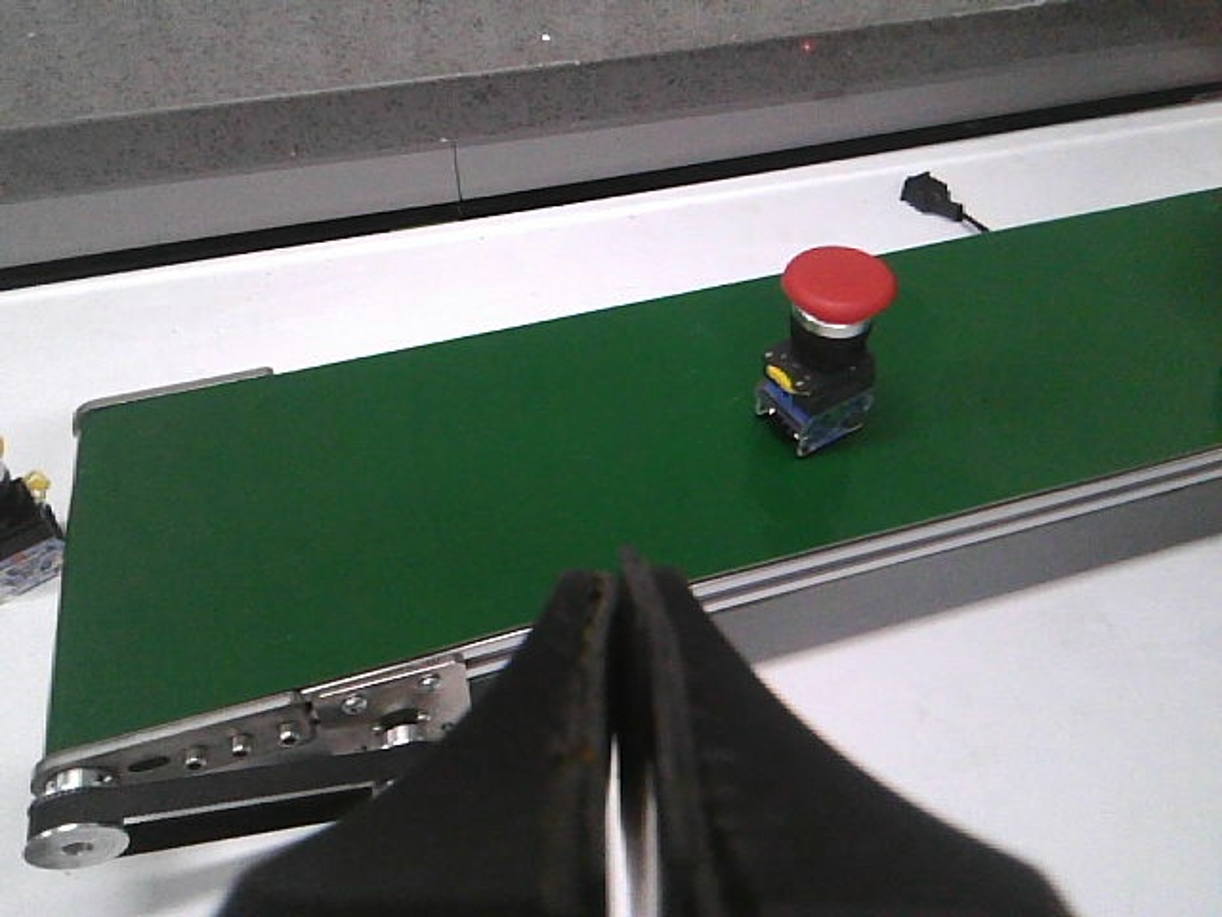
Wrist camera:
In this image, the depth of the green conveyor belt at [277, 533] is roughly 34.2 cm.
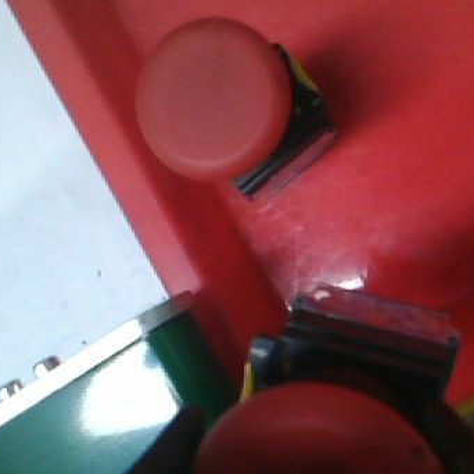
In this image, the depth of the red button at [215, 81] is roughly 16.8 cm.
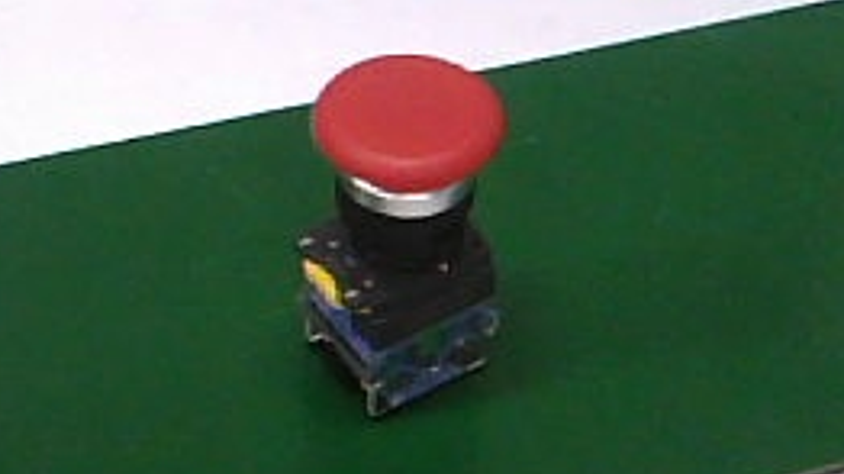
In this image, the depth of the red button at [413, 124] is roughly 30.2 cm.
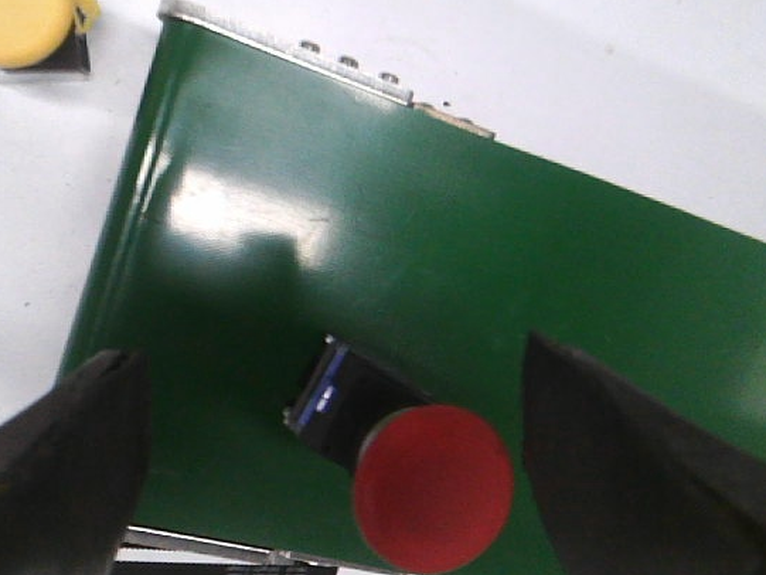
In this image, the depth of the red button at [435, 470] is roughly 16.0 cm.
